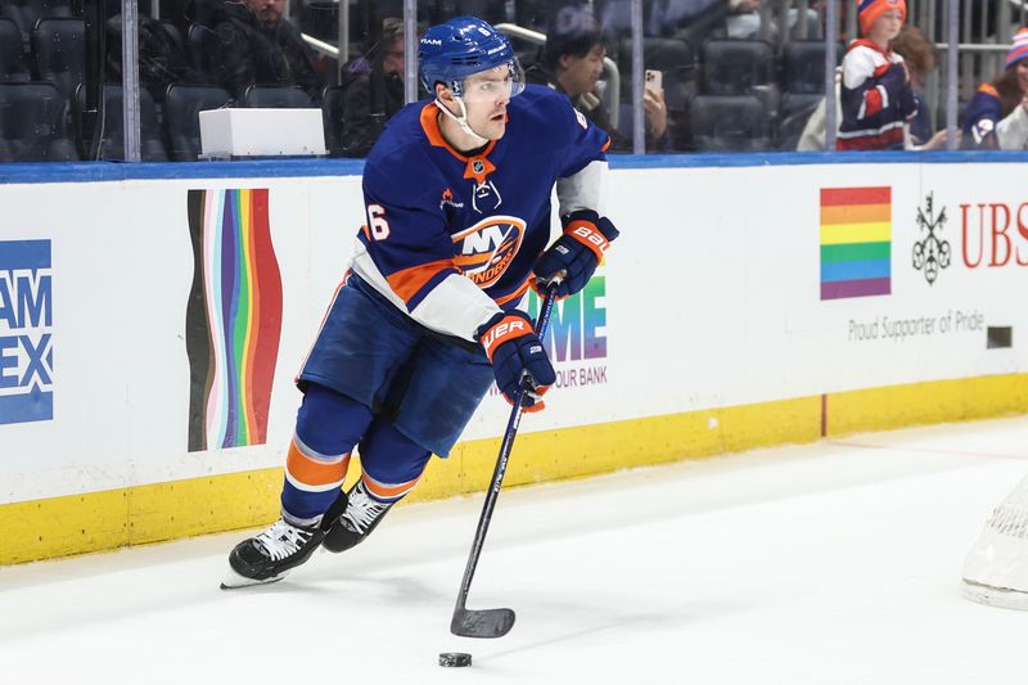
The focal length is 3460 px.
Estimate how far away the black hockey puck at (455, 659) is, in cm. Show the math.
Endpoints: (438, 660), (472, 660)
True size ≈ 5.9 cm
Size in pixels = 472 − 438 = 34 px
Distance from the camera = focal length × true size / size in pixels = 3460 × 5.9 / 34 = 600.4 cm
